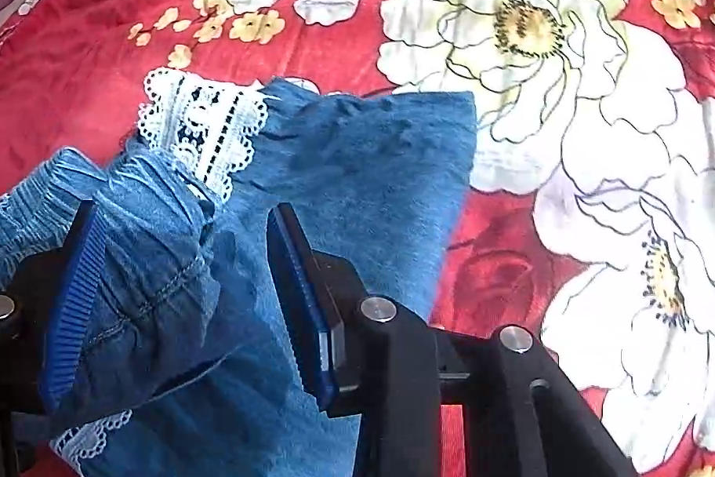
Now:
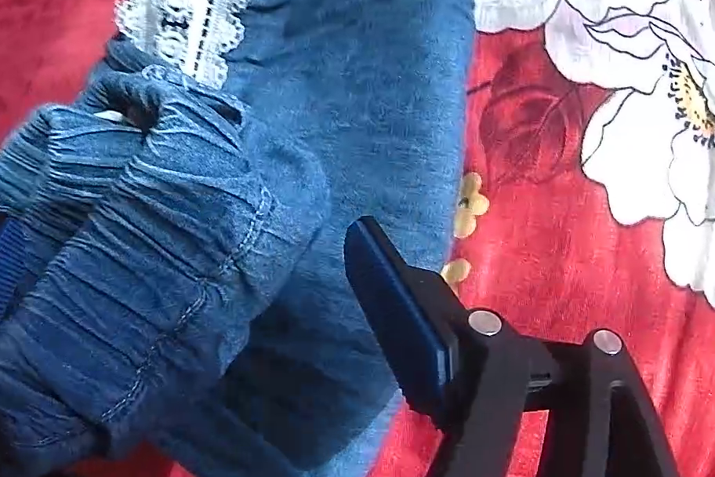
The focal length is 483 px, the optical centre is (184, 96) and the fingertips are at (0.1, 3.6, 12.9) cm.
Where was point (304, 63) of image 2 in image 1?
[303, 199]
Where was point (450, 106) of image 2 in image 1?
[426, 267]
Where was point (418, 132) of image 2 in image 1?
[391, 288]
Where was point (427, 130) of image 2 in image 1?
[400, 288]
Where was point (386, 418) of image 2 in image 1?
out of view
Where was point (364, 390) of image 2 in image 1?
out of view
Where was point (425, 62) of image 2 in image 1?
[411, 224]
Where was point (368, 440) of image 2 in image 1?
out of view
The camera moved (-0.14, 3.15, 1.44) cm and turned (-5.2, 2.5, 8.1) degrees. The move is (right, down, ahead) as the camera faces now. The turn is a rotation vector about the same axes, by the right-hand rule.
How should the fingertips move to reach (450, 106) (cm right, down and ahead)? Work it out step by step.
Same point in image 1: (426, 267)
Lens distortion: too large to triangulate
Depth ~ 14.2 cm
Right of the camera ~ 8.8 cm
Down from the camera ~ 0.3 cm
From the fingertips = (right, down, depth) - fingertips = (8.8, 0.3, 14.2) - (0.1, 3.6, 12.9) = (8.7, -3.3, 1.3) cm
Between the fingers? no
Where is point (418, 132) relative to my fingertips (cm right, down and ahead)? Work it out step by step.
Same point in image 1: (391, 288)
Lens distortion: too large to triangulate
Depth ~ 14.3 cm
Right of the camera ~ 7.6 cm
Down from the camera ~ 1.2 cm
From the fingertips = (right, down, depth) - fingertips = (7.6, 1.2, 14.3) - (0.1, 3.6, 12.9) = (7.5, -2.4, 1.4) cm
Between the fingers? no
